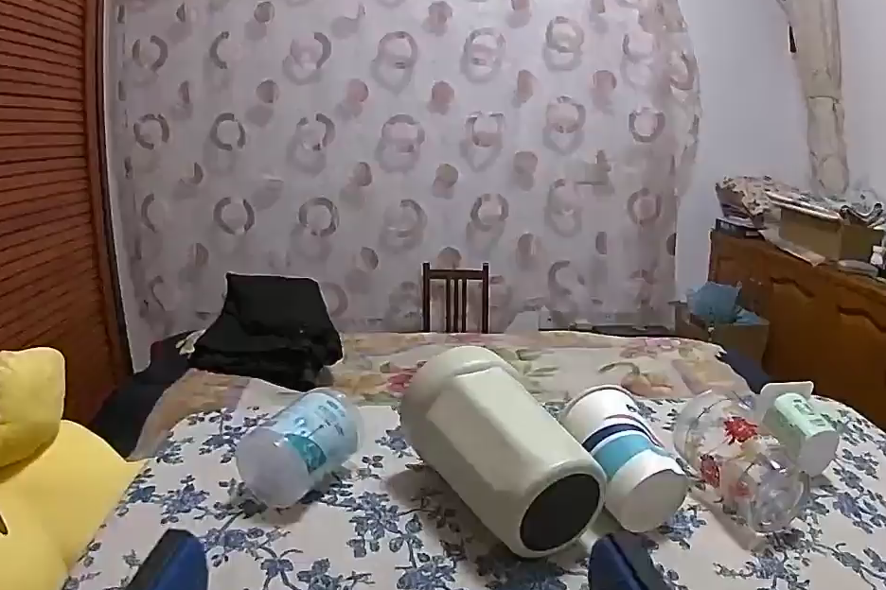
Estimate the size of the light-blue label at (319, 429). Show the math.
Real size ≈ 5.0 cm
Edges: (296, 402), (343, 458)
Apparent size = sqrt((343 - 296)^2 + (458 - 402)^2) = 73 px
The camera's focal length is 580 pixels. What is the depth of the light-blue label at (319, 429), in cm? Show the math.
Depth = focal length * real size / apparent size = 580 * 5.0 / 73 = 39.7 cm
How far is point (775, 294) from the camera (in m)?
1.731
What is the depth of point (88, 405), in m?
1.108
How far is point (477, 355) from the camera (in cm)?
38.6
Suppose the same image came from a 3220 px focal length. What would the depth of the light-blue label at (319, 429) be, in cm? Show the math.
Depth = focal length * real size / apparent size = 3220 * 5.0 / 73 = 220.5 cm
